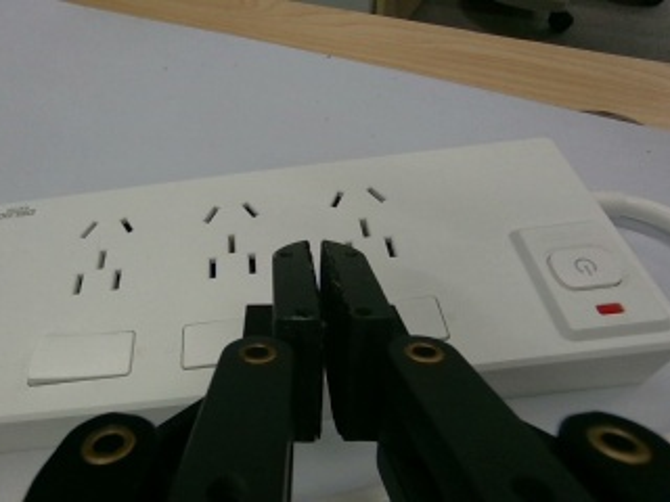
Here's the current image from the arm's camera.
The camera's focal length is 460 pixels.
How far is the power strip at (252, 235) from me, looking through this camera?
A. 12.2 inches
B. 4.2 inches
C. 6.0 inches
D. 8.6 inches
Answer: C
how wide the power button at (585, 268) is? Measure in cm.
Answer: 1.9 centimetres
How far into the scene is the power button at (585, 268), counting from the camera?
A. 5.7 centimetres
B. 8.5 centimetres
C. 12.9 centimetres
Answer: C
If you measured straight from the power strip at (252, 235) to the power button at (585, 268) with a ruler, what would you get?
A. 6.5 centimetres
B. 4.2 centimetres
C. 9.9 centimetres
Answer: C
